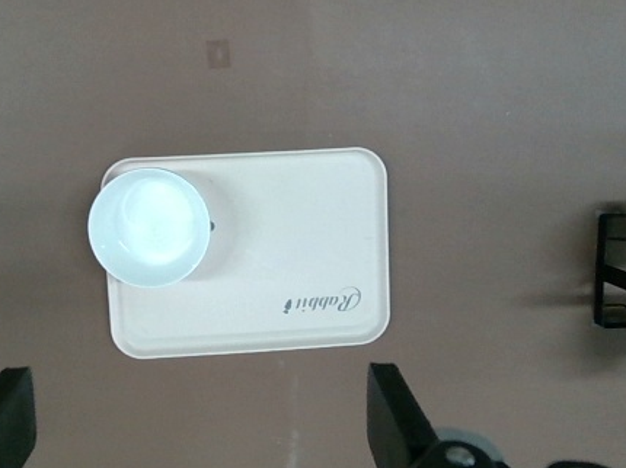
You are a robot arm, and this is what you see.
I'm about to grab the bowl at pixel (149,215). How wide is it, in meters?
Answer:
I'd put it at 0.121 m.
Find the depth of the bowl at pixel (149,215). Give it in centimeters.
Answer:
The camera is 59.0 cm from the bowl at pixel (149,215).
